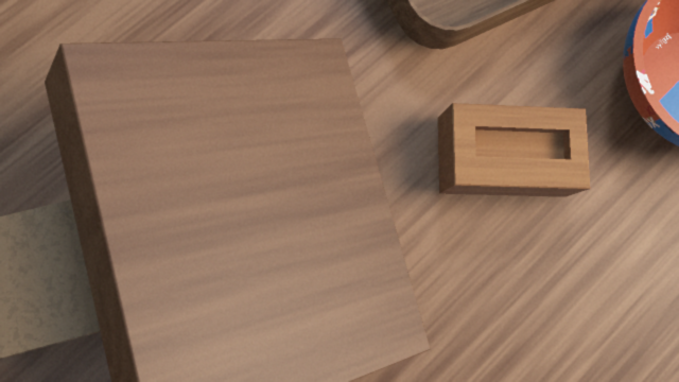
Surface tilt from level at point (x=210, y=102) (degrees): 26 degrees
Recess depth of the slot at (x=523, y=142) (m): 0.006m
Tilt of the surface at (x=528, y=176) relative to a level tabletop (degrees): 0 degrees
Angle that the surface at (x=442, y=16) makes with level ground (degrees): 0 degrees
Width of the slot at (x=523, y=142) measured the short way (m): 0.014m
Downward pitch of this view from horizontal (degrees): 78 degrees
